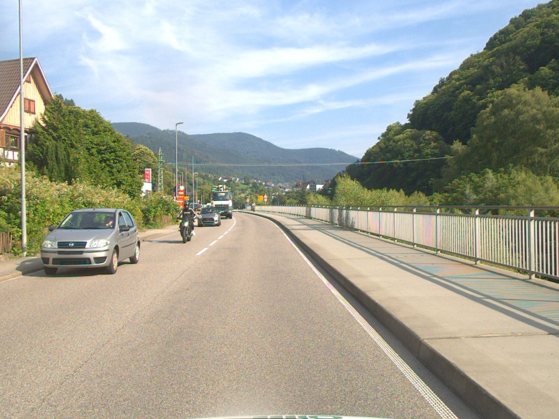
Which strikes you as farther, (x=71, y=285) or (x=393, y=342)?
(x=71, y=285)

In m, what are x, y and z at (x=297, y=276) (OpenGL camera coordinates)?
(0.38, -1.38, -12.16)

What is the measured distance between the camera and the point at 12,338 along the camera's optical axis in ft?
21.2

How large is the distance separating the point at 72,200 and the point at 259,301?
15394 mm

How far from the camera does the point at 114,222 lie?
581 inches

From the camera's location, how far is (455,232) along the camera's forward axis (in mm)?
13459

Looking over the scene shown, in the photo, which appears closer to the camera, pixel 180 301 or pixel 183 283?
pixel 180 301

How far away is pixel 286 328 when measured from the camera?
279 inches

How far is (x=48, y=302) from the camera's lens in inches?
355

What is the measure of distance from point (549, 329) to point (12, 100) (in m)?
37.7

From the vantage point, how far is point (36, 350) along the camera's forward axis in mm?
5992

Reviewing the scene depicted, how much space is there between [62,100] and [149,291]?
110 ft

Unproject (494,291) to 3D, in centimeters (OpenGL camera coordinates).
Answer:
(322, -117, -854)

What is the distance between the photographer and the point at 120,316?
7.78 metres

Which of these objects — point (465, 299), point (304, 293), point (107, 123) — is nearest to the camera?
point (465, 299)

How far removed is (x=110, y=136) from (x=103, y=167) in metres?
3.82

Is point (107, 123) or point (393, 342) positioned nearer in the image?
point (393, 342)

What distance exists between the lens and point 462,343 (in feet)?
18.4

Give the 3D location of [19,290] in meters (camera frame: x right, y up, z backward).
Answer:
(-4.83, -1.43, -10.38)

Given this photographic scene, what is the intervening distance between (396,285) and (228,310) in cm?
289

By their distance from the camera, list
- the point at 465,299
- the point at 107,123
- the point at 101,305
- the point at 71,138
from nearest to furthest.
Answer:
the point at 465,299 → the point at 101,305 → the point at 71,138 → the point at 107,123

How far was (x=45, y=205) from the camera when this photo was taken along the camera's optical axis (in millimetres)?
18205

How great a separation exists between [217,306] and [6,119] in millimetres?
34272
